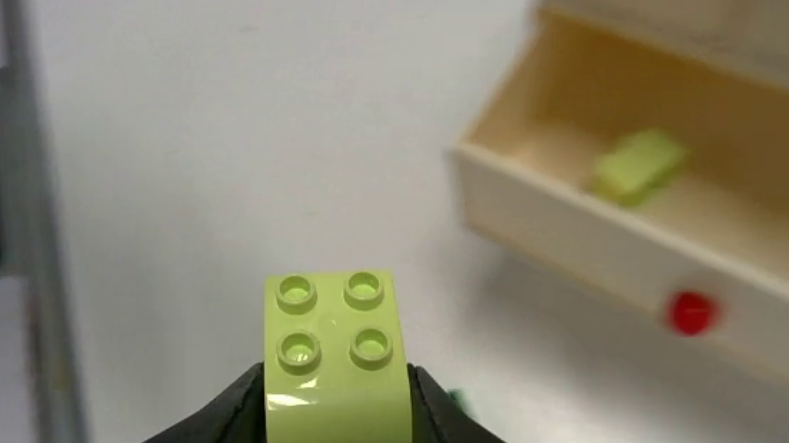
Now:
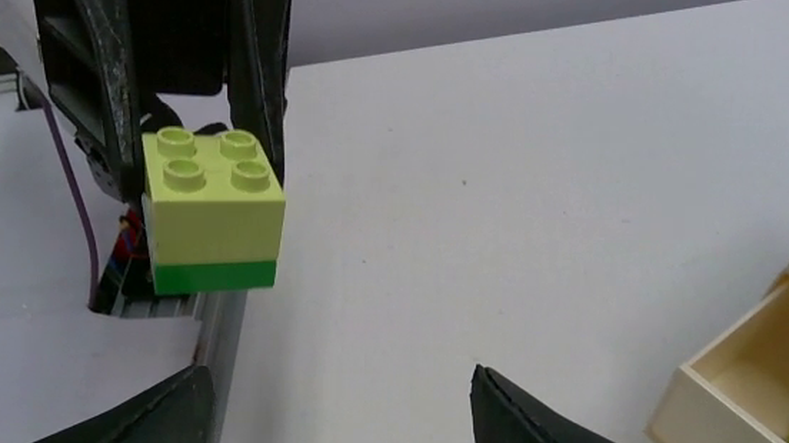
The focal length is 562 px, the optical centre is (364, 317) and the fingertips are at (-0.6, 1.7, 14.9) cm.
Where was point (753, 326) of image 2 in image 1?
[533, 76]
